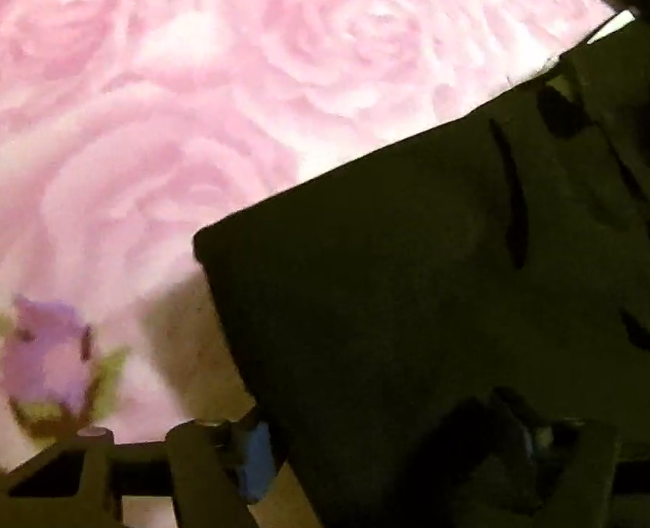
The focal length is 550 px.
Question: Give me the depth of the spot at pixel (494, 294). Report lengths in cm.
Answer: 18 centimeters.

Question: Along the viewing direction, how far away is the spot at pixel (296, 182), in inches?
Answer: 7 inches.

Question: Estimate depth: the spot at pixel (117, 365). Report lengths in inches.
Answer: 6 inches.

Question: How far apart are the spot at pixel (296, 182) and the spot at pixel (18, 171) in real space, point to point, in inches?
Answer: 4 inches.

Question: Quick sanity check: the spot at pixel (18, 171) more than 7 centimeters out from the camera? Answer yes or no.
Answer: Yes.

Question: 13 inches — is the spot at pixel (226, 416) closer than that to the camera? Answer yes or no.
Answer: Yes.

